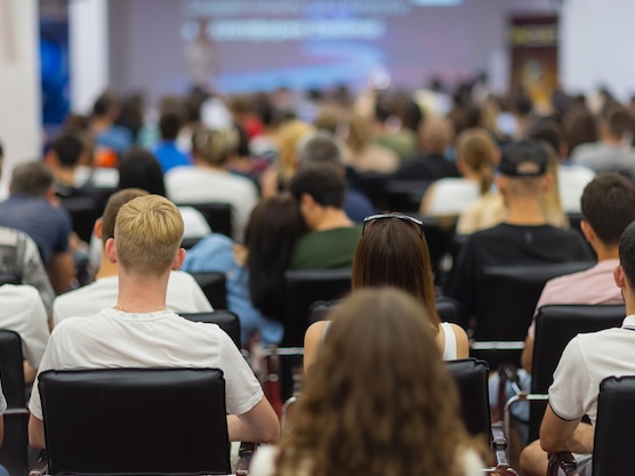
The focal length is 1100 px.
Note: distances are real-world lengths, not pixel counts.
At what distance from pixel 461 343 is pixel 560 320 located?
0.47 meters

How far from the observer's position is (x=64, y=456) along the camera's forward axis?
8.25ft

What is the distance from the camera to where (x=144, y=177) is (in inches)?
194

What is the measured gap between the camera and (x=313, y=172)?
15.2 ft

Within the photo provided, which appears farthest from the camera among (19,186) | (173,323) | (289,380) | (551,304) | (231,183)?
(231,183)

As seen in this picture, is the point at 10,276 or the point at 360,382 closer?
the point at 360,382

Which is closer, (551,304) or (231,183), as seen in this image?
(551,304)

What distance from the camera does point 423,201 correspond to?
7.15 m

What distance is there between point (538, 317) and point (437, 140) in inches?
207

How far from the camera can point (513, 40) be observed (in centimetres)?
2230

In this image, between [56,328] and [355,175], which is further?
[355,175]

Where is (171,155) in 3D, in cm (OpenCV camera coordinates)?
(-116, -65, 870)

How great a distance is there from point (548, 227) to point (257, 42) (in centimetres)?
1761

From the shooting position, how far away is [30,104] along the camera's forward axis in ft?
31.3

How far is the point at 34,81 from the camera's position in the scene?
9.68 metres

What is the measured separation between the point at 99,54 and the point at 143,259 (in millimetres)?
15907

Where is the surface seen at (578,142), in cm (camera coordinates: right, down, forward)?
(208, -76, 872)

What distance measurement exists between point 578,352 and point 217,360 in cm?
86

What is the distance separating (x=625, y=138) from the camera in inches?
352

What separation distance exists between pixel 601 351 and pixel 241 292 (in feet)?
7.23

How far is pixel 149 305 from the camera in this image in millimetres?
2712

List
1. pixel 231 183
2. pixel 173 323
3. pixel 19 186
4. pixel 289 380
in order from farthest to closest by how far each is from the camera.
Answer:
pixel 231 183 → pixel 19 186 → pixel 289 380 → pixel 173 323

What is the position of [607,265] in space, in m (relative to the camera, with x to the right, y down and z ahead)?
(0.95, 0.09, 3.61)
